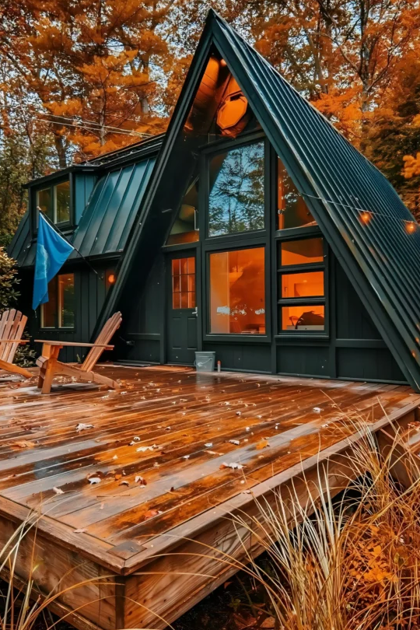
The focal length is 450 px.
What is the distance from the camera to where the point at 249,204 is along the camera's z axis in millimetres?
6844

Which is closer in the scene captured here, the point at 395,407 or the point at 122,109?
the point at 395,407

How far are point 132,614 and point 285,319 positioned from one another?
17.0 feet

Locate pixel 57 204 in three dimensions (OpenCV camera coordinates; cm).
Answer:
(-369, -268, 1097)

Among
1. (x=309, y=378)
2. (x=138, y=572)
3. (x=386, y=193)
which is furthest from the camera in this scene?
(x=386, y=193)

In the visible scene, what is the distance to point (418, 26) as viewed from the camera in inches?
542

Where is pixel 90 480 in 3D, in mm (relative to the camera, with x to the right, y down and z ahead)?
(-575, 796, 2209)

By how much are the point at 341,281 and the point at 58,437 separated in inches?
159

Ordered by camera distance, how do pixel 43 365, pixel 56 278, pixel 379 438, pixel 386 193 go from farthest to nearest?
pixel 56 278 > pixel 386 193 > pixel 43 365 > pixel 379 438

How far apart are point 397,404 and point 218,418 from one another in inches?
65.5

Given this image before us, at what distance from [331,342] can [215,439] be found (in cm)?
333

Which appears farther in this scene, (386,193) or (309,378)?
(386,193)

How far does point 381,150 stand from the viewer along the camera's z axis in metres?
13.2

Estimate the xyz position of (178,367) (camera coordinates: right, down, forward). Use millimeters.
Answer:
(-519, 867, 7519)

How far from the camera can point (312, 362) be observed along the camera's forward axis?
20.0 feet

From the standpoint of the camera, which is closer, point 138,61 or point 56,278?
point 56,278

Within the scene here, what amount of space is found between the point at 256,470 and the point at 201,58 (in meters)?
6.10

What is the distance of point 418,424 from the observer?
3957 millimetres

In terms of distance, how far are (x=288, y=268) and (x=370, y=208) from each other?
145 cm

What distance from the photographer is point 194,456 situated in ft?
8.56

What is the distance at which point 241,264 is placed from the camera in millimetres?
6939

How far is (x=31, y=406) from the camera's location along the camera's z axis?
428 cm

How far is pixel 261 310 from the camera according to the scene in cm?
664
